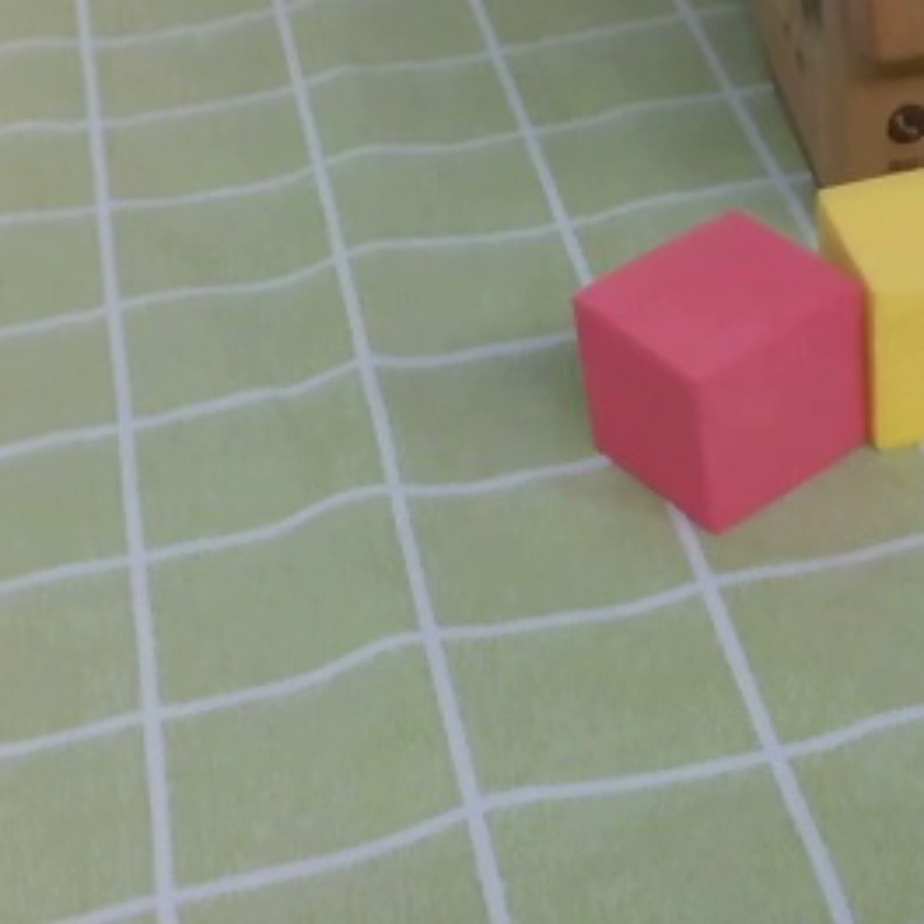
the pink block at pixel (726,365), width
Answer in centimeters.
about 6.1 cm
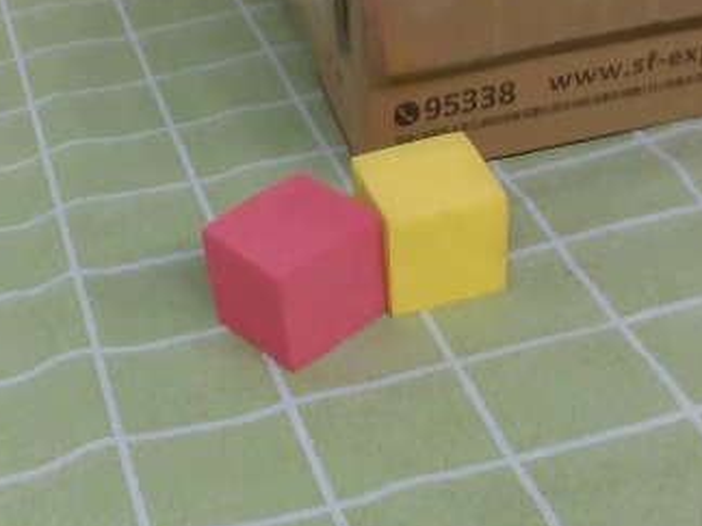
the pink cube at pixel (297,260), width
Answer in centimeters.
about 6.0 cm
